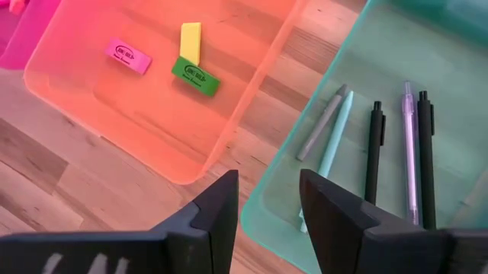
Input: Find the offset of the mint-green bin at (450, 46) from the fingertip point, expressed in the gripper frame. Answer in centimetres. Return JSON. Positive means left and down and forward.
Output: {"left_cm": -18.4, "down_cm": -5.6, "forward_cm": 15.7}
Input: Sideways distance, fingertips to the orange bin at (92, 84)? Answer in centimetres. Return JSON. Count left as positive.
Output: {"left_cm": 19.1}
Input: How far ahead of your fingertips is the orange bin at (92, 84), counting only the way the gripper faces? Answer in centimetres. Return JSON.
Output: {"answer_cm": 18.8}
Input: I'd like to know the vertical offset, gripper frame, from my fingers' line to the orange bin at (92, 84). Answer in centimetres. Return JSON. Use signs: + is down.
Output: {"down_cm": -1.5}
